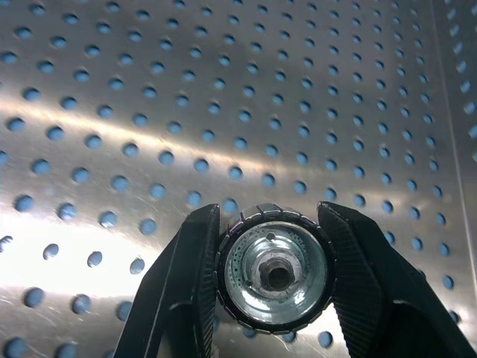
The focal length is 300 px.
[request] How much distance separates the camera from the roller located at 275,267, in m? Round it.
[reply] 0.08 m
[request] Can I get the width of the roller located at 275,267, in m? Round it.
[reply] 0.03 m
